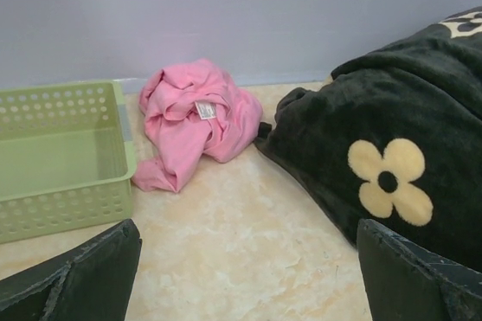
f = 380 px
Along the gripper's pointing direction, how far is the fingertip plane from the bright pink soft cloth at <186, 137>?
0.319 metres.
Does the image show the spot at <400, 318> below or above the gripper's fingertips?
Below.
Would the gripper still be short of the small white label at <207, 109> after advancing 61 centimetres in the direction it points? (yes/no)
No.
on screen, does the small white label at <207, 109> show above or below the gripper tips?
Above.
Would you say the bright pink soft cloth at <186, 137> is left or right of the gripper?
Left.
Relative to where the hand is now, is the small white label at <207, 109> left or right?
Left.
